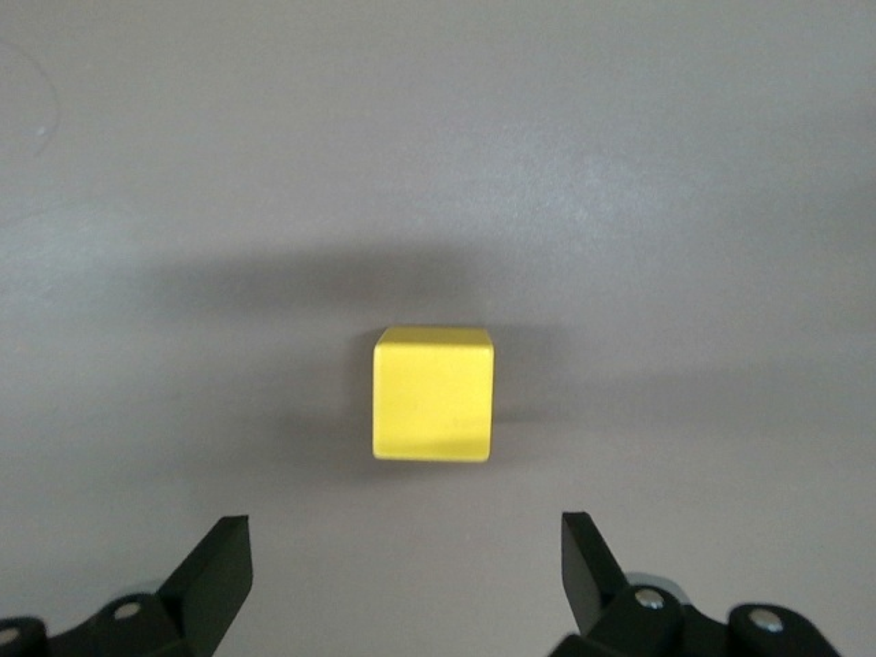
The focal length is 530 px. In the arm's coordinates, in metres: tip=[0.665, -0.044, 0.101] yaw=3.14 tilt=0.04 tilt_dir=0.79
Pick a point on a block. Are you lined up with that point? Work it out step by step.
Block: pixel (430, 396)
Going straight down, the gripper lands at: (418, 449)
Gap right in the picture: about 0.006 m
Gap up in the picture: about 0.023 m
Picture right, in the arm's axes = (cos(yaw), sin(yaw)) = (cos(3.14), sin(3.14)) = (-1.000, 0.002)
Picture up, in the arm's axes = (-sin(yaw), cos(yaw)) = (-0.002, -1.000)
Move = gap right * picture right + gap up * picture up = 0.006 * (-1.000, 0.002) + 0.023 * (-0.002, -1.000) = (-0.006, -0.023) m
Target = tip + move = (0.665, -0.044) + (-0.006, -0.023) = (0.659, -0.067) m
Length of the move = sqrt((-0.006)^2 + (-0.023)^2) = 0.024 m
Lined up (within 0.02 m)? 0.024 >= 0.02, so no
